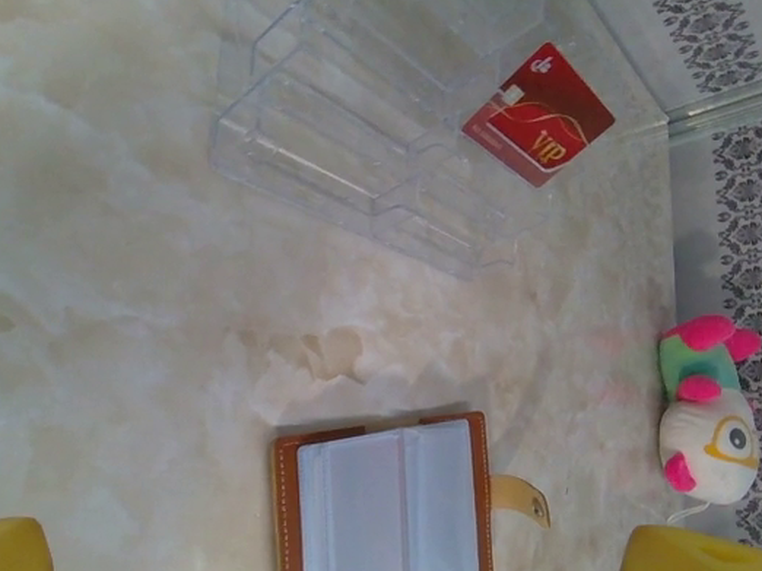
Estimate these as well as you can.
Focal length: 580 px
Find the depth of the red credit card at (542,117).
29.4 cm.
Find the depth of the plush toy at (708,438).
55.7 cm.
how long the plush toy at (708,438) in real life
18.8 cm.
